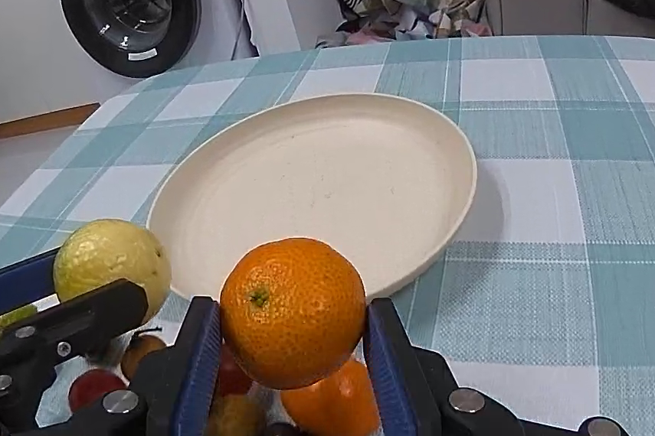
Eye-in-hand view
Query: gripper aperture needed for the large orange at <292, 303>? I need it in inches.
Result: 1.4 in
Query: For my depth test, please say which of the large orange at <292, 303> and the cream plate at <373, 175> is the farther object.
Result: The cream plate
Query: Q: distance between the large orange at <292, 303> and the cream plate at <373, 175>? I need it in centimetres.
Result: 19.2 cm
